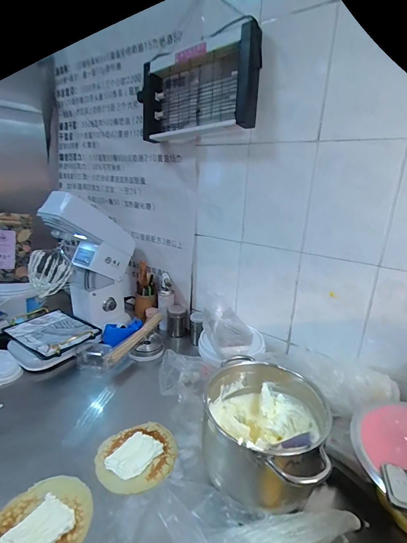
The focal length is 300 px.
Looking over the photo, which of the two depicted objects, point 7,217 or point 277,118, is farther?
point 7,217

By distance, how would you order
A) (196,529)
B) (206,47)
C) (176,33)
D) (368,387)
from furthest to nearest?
(176,33) → (206,47) → (368,387) → (196,529)

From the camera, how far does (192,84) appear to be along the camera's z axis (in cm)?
89.2

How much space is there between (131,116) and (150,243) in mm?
473

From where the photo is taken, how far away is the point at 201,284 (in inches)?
43.88

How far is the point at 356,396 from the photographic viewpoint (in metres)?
0.659

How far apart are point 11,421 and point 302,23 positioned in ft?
4.054

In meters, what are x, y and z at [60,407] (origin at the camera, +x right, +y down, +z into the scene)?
(-0.397, 0.378, 0.822)

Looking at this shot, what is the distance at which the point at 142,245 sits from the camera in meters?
1.242

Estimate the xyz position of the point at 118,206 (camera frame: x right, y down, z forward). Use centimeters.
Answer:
(-36.5, -28.2, 127.5)

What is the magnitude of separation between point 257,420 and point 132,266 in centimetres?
85.5

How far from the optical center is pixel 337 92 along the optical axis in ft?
2.341

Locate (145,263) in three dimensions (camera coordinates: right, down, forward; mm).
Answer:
(-240, -32, 1232)

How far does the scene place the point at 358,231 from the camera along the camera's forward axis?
77.2 cm

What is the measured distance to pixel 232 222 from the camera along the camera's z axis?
3.182ft

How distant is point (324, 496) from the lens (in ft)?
2.050

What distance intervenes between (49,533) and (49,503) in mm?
54

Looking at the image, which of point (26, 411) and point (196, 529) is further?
point (26, 411)

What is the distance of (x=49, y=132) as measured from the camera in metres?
1.330

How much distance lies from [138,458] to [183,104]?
0.985 metres

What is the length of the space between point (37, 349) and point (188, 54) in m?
1.018

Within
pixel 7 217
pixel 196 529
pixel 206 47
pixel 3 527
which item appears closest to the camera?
pixel 196 529

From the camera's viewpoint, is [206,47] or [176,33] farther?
[176,33]
